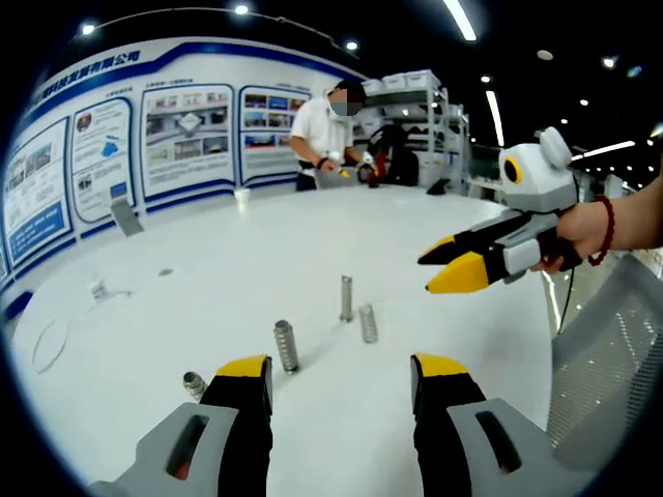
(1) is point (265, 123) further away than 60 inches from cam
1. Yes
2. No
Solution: 1
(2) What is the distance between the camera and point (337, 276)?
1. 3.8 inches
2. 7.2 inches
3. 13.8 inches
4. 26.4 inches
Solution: 3
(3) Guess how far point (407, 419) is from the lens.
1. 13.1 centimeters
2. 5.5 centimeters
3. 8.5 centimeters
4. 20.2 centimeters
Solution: 1
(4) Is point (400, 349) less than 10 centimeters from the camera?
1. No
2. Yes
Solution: 1
